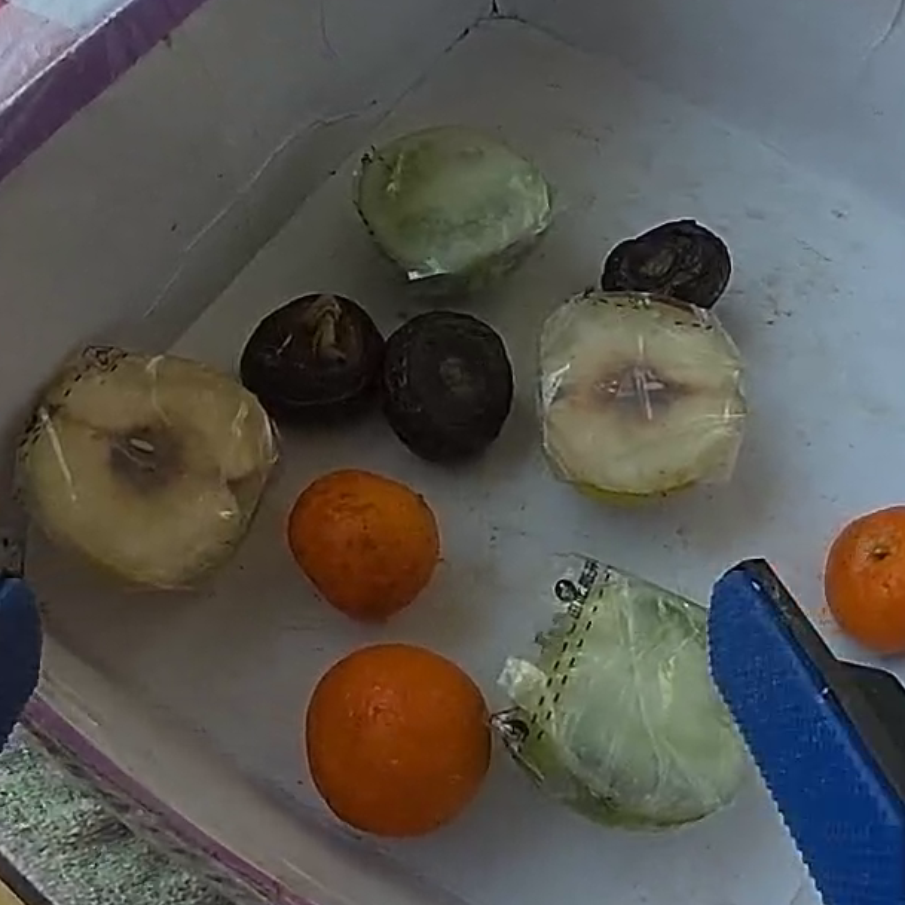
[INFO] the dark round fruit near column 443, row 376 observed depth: 9.7 in
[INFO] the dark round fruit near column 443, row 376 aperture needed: 1.4 in
